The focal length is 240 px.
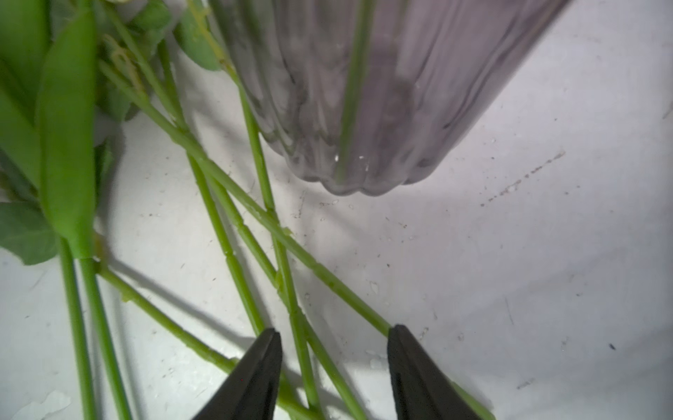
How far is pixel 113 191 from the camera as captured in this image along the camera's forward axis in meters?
0.137

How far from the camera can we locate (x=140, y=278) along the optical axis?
132 mm

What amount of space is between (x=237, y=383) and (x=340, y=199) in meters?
0.088

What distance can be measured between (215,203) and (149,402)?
10.4 cm

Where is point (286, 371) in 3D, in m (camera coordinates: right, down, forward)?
(-0.024, 0.081, 0.124)

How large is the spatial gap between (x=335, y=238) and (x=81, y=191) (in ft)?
0.437

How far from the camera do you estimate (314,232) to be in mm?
130

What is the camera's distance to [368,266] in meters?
0.128

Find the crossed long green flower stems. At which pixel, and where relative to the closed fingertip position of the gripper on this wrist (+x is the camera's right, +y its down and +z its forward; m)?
(233,261), offset (-0.054, -0.022, 0.033)

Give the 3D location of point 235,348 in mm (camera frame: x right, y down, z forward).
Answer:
(-52, 72, 126)

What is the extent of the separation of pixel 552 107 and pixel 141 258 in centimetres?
24.5

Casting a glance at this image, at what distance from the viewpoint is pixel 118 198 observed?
13.7 cm

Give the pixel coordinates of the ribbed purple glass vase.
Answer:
(363, 91)

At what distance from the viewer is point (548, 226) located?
0.127 m

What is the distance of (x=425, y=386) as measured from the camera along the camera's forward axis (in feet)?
0.211

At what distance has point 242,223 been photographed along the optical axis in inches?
5.17
